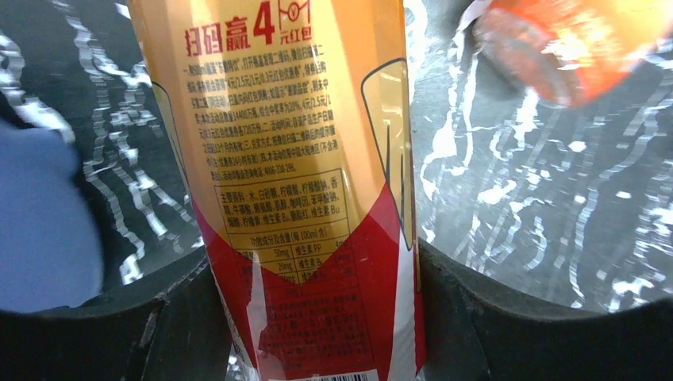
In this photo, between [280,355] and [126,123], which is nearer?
[280,355]

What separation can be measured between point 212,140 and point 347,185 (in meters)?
0.032

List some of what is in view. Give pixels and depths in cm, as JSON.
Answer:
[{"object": "plastic bottle", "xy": [294, 159], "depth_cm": 7.7}]

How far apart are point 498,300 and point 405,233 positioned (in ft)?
0.085

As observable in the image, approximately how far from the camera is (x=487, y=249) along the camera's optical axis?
23.4 centimetres

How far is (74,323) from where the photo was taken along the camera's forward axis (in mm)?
47

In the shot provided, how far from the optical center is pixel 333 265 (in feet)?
0.277

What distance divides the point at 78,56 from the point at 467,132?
22.9 centimetres

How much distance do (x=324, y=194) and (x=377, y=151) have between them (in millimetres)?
16

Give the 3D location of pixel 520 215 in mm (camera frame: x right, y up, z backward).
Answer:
(124, -14, -223)

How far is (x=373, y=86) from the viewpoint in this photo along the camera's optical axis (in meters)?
0.076

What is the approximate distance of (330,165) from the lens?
0.257 ft

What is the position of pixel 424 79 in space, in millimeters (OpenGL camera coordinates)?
(53, 64, -192)

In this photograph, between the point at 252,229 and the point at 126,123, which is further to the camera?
the point at 126,123

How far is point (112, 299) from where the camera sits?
75mm

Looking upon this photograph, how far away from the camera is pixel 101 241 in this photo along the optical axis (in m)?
0.239

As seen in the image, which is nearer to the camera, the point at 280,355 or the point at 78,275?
the point at 280,355

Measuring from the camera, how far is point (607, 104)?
19.4cm
